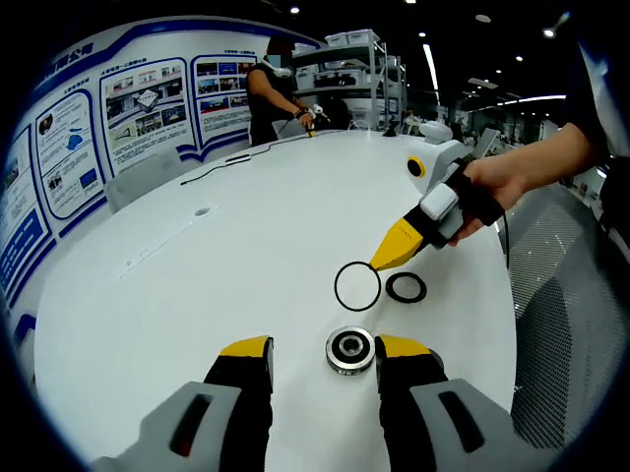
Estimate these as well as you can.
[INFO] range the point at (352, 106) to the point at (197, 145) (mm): 2319
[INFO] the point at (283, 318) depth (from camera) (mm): 202
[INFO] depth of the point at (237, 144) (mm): 2211
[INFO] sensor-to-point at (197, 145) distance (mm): 1763
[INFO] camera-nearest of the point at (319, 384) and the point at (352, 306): point at (319, 384)
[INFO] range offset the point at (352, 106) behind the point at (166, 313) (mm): 2533
